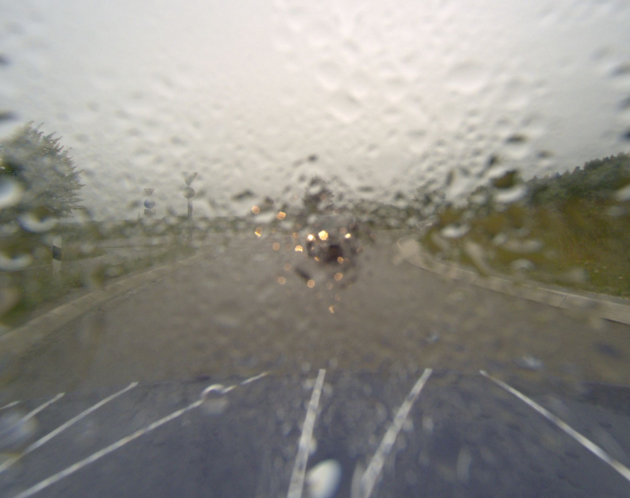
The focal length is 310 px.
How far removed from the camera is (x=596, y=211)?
34.0ft

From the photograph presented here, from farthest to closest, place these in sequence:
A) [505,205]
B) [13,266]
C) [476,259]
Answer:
[505,205], [13,266], [476,259]

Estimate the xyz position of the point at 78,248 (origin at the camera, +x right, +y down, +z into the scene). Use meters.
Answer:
(-11.17, -0.08, 15.32)

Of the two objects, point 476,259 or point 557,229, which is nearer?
point 476,259

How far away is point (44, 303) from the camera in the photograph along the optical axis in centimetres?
554

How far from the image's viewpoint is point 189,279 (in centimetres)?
856

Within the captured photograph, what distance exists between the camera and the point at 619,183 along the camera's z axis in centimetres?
7087

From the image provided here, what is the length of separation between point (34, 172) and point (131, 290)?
1364 cm

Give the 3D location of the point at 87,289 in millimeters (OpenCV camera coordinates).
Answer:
(-4562, 786, 6598)

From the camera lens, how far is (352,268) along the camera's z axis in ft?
30.0

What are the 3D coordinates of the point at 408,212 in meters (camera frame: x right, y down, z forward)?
(10.31, -4.06, 33.91)

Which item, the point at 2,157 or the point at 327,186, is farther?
the point at 327,186

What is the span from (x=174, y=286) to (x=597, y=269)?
363 inches

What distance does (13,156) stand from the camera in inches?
553

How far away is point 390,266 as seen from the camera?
9.01 metres

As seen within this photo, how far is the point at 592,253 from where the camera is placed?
7.04 m

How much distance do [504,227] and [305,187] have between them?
2497 centimetres

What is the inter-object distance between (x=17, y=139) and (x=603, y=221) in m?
22.8

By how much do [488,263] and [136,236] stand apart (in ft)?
106

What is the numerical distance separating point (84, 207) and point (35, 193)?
2467 mm

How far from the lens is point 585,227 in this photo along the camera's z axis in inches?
310

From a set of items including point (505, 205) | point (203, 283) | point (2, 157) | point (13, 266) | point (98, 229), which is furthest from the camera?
point (505, 205)

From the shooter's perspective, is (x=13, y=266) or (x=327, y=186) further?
(x=327, y=186)
